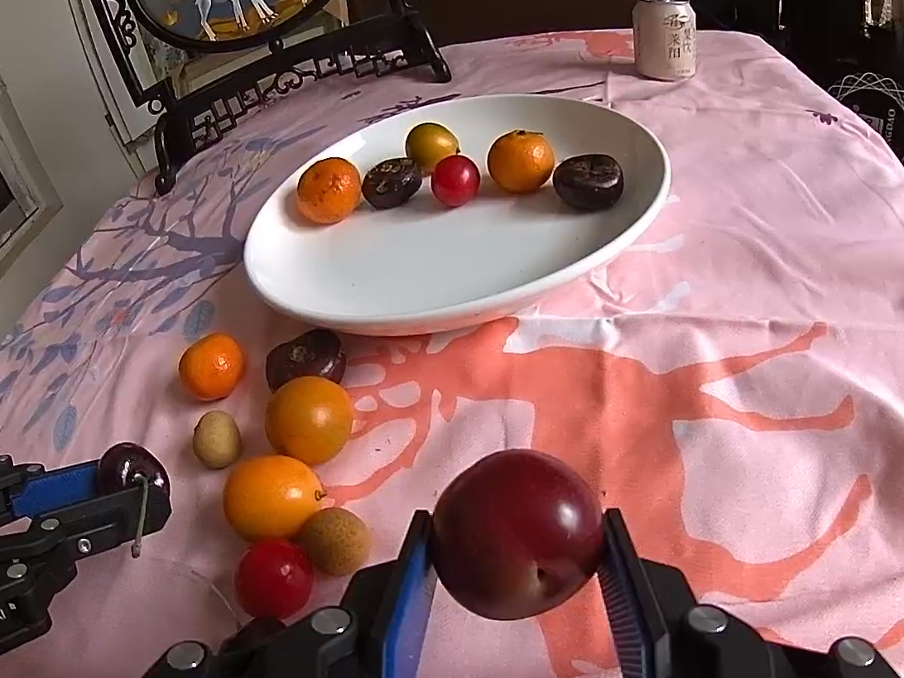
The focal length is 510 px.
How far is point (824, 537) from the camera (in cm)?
15.2
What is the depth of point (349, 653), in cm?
7.4
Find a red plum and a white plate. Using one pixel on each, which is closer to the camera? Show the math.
Red plum: at (517, 535), depth ≈ 10.0 cm
White plate: at (379, 286), depth ≈ 26.1 cm
Depths: 10.0 < 26.1
Closer: red plum
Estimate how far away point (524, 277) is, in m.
0.249
